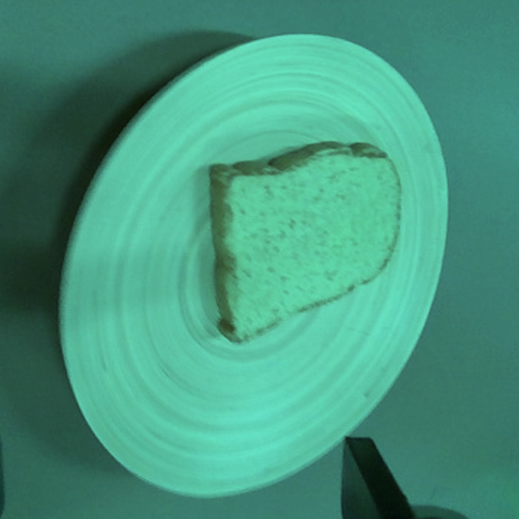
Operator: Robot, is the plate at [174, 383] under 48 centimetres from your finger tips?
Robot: Yes
